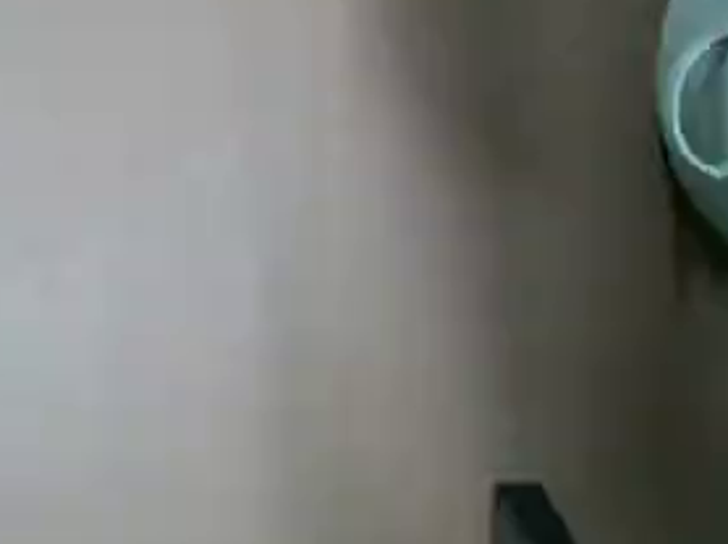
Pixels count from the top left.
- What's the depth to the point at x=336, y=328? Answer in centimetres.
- 60.8 centimetres.
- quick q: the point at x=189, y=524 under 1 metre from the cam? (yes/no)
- Yes.
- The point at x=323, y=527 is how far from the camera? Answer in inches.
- 25.3 inches.
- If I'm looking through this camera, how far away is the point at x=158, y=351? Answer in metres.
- 0.600 metres.
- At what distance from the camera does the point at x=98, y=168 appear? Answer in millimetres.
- 565 millimetres.
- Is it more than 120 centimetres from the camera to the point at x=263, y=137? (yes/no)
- No.
